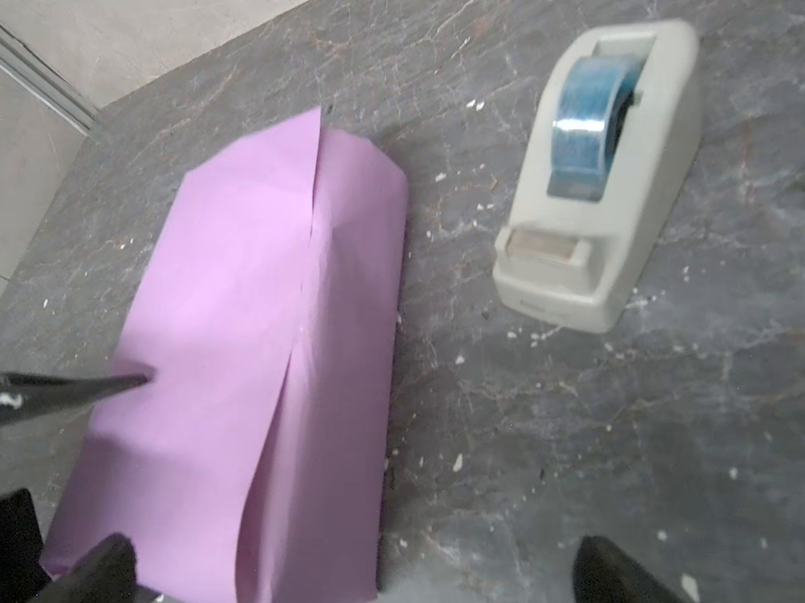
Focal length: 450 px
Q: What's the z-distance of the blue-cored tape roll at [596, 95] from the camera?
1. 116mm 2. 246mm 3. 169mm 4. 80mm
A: 3
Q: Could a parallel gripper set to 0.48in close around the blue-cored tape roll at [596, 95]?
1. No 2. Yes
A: 1
